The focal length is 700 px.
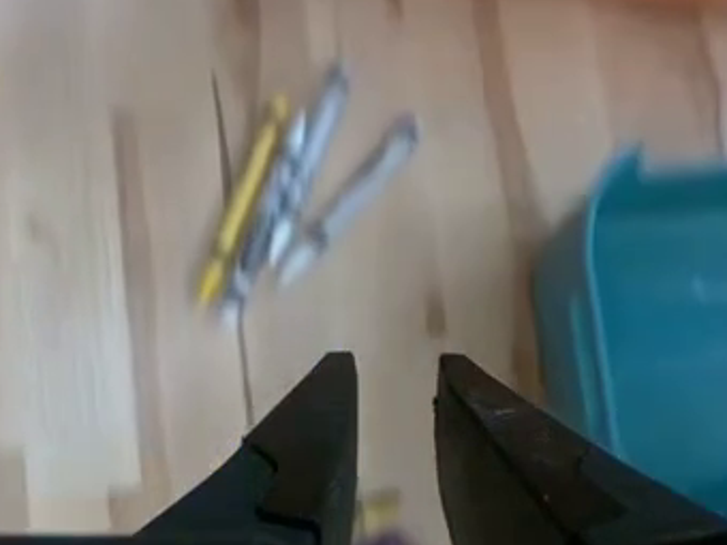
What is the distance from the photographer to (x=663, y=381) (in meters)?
0.305

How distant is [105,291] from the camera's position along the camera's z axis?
0.915ft

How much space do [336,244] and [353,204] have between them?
1.9 centimetres

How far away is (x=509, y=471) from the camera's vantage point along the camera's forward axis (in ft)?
0.240

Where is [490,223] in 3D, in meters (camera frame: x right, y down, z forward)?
(0.055, -0.021, 0.306)

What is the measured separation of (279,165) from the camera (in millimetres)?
290

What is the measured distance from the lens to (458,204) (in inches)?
12.01

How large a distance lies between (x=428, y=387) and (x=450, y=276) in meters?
0.048

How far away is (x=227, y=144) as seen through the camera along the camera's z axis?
0.294 meters

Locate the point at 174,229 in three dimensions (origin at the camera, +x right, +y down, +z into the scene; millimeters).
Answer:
(-78, -18, 286)

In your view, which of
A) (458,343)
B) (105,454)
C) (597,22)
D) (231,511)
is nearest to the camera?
(231,511)

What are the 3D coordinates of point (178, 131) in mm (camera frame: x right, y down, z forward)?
(-78, -59, 291)

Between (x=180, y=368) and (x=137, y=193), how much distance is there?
74 millimetres

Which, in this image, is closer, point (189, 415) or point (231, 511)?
point (231, 511)

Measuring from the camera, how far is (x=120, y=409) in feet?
0.899

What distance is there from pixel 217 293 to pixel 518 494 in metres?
0.224

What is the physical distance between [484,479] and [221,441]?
0.214 metres

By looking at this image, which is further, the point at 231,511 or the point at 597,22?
the point at 597,22

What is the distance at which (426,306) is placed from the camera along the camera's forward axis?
29.7cm

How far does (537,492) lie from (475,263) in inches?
9.41

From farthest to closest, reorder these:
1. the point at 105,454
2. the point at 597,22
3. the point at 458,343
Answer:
the point at 597,22
the point at 458,343
the point at 105,454

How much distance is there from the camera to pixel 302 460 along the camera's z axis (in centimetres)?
7.1
